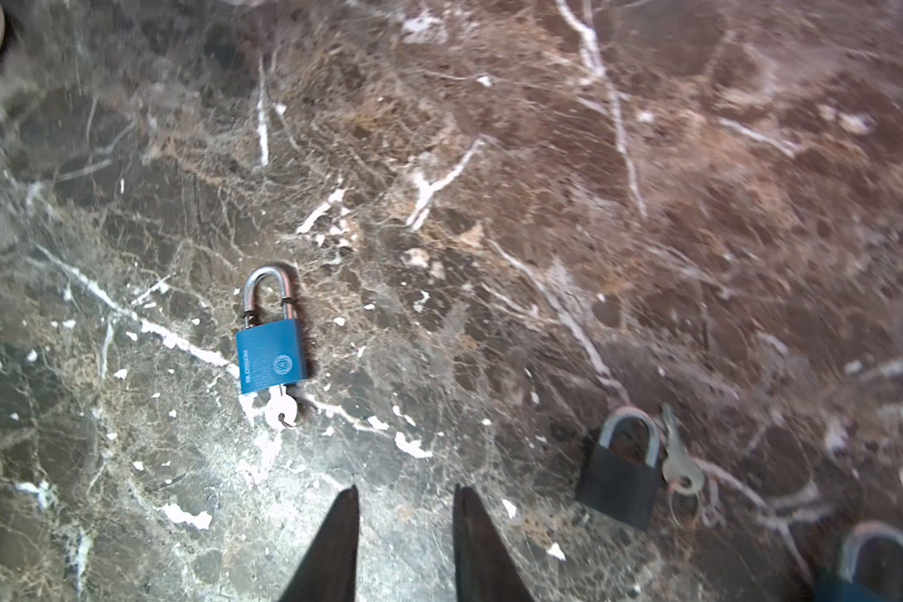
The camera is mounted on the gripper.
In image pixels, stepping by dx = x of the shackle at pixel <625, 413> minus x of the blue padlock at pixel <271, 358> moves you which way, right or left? right
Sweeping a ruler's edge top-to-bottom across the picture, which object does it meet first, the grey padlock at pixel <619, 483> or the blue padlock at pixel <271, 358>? the blue padlock
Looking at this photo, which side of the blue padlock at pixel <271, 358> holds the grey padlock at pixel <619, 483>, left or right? right
